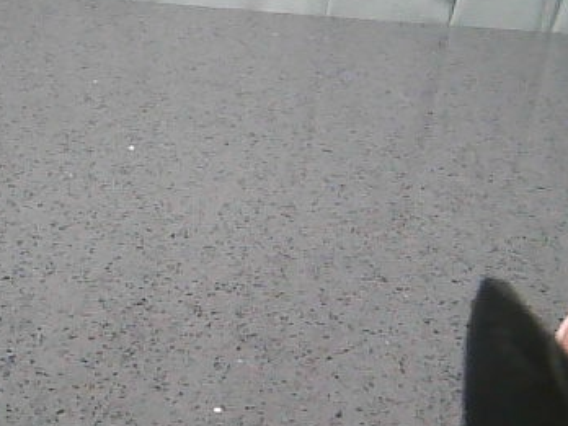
Depth estimate for point (408, 30), please. I need it in cm. Just the number.
Answer:
72.3
How far are point (281, 168) and point (550, 208) from each other? I need it in cm. Just the number.
Answer:
16.2
I want to know how far point (408, 30) is from point (519, 227). I need it in cm. Just the number.
Answer:
31.1
the camera and point (281, 168) more than 30 centimetres apart?
Answer:
yes
Depth of point (531, 257) from the viewer? I need it in cm. Just the number.
Answer:
44.2
